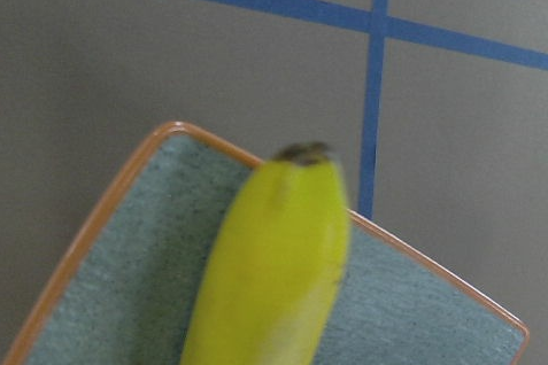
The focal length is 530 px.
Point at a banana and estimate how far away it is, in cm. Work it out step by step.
Position in the image: (276, 262)
Opposite edges: (198, 290), (323, 329)
Apparent span = sqrt((323 - 198)^2 + (329 - 290)^2) = 131 px
Physical span ≈ 4.1 cm
Distance from the camera = focal length * physical span / apparent span = 530 * 4.1 / 131 = 16.6 cm
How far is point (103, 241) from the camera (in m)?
0.144
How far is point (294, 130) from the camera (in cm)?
24.5
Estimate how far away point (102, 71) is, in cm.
19.6
